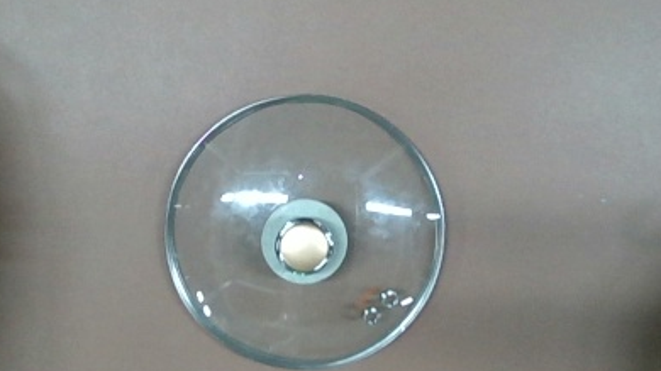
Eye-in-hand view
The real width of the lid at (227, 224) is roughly 24 cm.
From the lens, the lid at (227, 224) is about 57 cm away.
